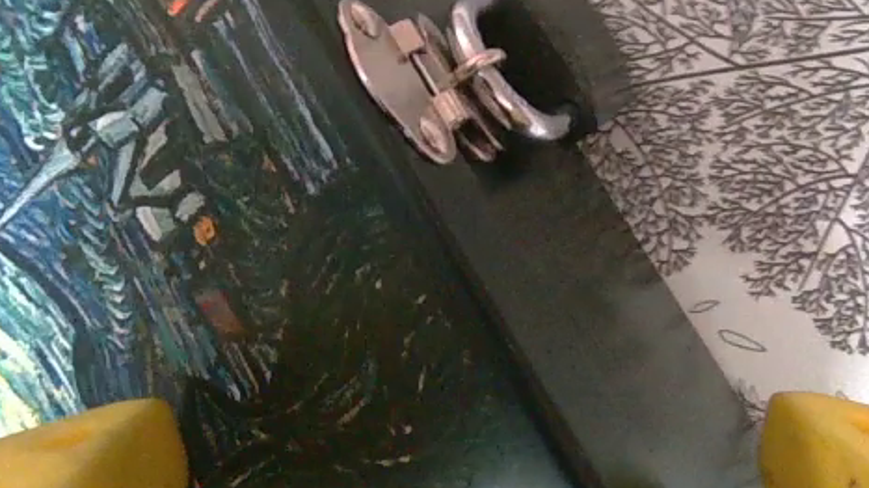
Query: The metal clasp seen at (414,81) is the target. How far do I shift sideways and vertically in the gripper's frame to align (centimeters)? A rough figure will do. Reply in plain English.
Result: You'd move 1 centimeter left and 4 centimeters up.
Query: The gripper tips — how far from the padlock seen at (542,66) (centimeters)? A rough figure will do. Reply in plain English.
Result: 6 centimeters in a straight line.
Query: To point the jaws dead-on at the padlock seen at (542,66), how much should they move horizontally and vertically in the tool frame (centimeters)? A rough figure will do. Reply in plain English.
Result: Go 1 centimeter right and 4 centimeters up.
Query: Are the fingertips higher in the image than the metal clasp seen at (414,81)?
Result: No.
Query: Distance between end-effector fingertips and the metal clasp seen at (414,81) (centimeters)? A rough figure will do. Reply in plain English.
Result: Distance is 5 centimeters.
